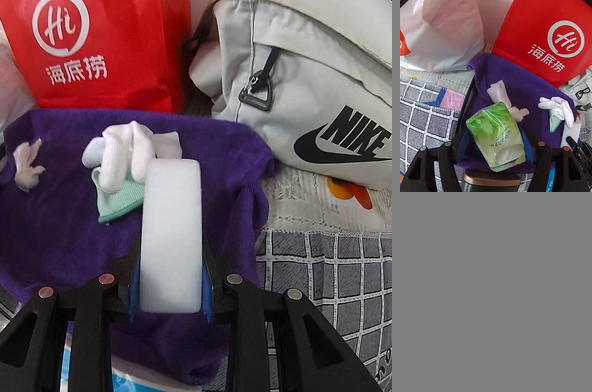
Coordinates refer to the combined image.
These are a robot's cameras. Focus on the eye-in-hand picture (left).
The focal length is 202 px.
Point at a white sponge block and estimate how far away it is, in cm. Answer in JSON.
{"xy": [171, 234], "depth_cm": 9.9}
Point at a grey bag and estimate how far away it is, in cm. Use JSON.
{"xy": [313, 97], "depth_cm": 13.1}
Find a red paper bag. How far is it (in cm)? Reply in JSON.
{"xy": [107, 39], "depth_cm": 14.9}
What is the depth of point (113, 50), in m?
0.16
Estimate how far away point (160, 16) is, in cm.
12.8
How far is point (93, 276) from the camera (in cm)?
14.4
